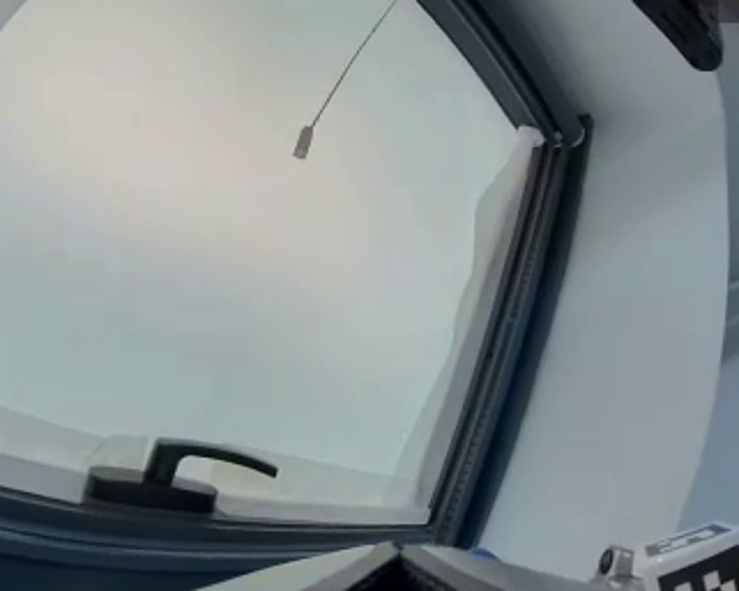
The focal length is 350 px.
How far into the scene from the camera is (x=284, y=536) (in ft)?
0.963

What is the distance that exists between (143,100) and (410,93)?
0.336 meters

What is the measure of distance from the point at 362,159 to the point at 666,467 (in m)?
0.545

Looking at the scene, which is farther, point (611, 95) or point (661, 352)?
point (611, 95)

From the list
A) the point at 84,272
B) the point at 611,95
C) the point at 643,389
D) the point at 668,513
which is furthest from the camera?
the point at 611,95

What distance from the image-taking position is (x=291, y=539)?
0.974ft

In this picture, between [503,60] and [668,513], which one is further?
[503,60]

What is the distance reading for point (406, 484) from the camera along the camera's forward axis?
46.8cm

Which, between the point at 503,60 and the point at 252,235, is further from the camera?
the point at 503,60

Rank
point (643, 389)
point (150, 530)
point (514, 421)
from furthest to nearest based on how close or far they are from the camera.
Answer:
point (514, 421) > point (643, 389) > point (150, 530)

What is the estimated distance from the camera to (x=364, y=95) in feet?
1.407

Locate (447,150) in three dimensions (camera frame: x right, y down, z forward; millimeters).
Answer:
(114, -223, 517)

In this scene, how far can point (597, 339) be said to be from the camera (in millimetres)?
462

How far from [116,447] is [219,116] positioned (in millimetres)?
327

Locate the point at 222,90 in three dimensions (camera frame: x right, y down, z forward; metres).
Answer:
(-0.147, -0.209, 0.327)

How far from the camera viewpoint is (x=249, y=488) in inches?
13.12

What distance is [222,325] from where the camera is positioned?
0.328m

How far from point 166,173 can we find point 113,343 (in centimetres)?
15.8

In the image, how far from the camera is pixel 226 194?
33.3 centimetres

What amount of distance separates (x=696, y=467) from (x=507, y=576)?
0.447 metres

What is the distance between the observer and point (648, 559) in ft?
0.373

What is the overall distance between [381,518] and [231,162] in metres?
0.462

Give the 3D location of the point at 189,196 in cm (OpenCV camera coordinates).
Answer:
(-16.6, -9.6, 31.2)
